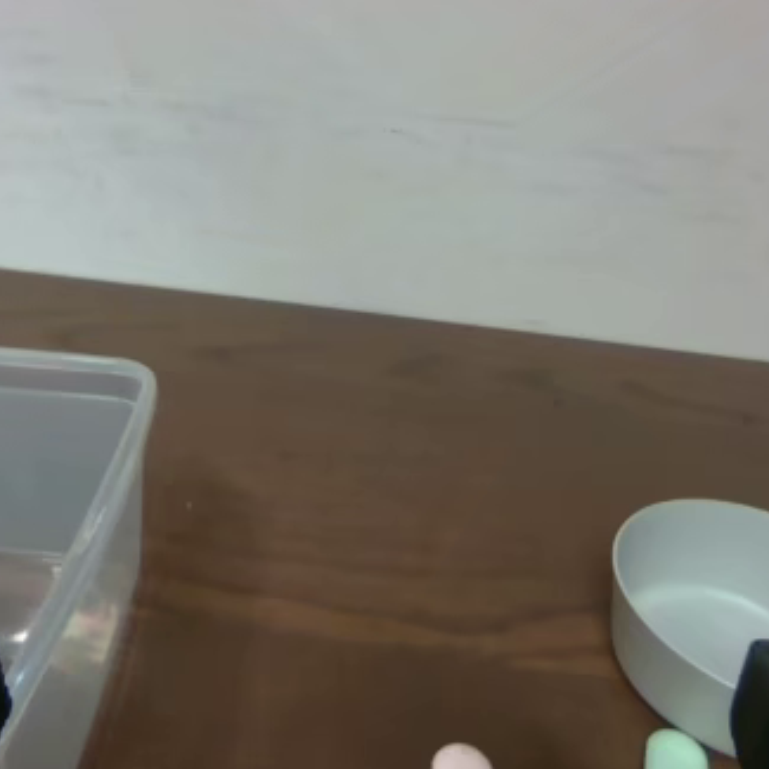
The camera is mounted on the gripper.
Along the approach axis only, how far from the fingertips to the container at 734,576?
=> Estimated 22.4 centimetres.
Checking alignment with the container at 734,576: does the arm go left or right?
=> The container at 734,576? right.
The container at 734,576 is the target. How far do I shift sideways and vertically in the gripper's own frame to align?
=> The gripper should go 17.5 centimetres right and 14.5 centimetres down.
